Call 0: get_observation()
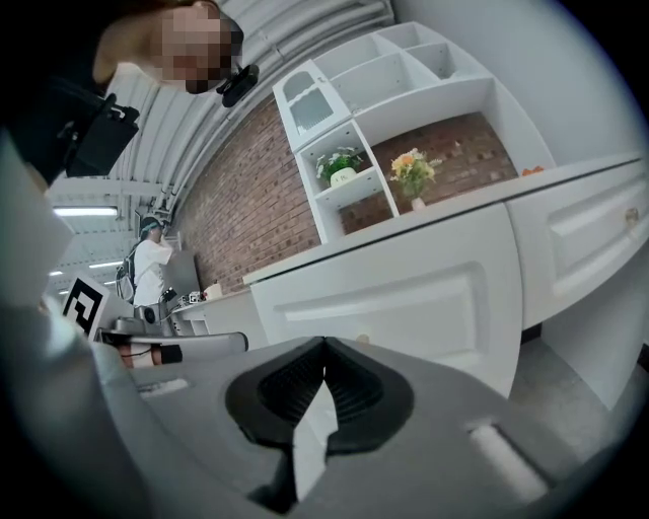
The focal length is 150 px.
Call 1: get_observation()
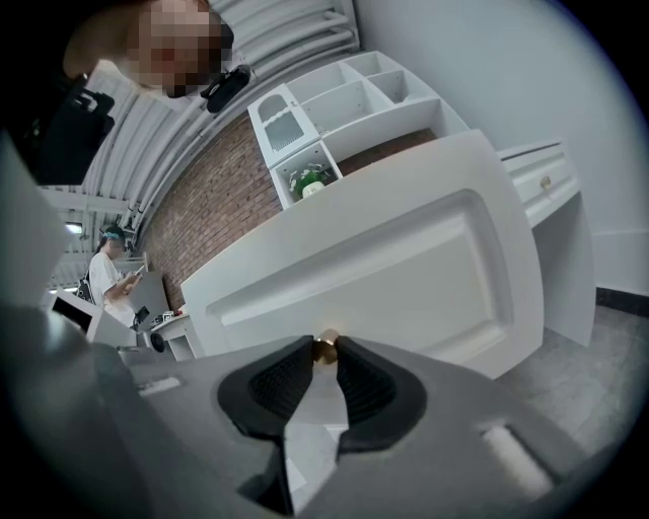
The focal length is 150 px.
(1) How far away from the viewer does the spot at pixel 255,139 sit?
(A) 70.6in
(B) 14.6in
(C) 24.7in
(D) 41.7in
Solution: (D)
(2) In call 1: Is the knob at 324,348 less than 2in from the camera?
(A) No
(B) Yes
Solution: (A)
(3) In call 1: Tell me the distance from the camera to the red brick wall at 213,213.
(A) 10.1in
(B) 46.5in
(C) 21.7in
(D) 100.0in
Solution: (B)
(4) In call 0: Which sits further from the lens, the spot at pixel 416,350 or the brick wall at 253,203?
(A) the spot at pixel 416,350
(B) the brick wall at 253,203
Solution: (B)
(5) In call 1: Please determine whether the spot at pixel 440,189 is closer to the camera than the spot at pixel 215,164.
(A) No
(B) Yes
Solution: (B)
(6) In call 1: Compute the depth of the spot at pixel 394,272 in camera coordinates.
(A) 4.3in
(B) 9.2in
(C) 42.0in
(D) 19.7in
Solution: (A)
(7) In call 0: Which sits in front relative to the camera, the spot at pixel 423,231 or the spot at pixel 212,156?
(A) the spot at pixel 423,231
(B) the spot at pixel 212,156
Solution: (A)
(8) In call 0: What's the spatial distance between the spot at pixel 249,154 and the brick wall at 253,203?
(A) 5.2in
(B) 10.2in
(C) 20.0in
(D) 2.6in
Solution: (C)
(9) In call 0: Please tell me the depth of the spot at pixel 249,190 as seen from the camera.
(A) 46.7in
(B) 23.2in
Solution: (A)
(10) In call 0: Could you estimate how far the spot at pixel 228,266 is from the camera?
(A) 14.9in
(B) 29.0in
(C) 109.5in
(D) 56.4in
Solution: (D)
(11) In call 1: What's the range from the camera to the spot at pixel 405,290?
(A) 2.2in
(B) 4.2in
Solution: (B)
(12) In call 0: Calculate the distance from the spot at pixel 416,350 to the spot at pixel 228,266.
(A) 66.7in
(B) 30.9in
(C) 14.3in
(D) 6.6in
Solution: (A)
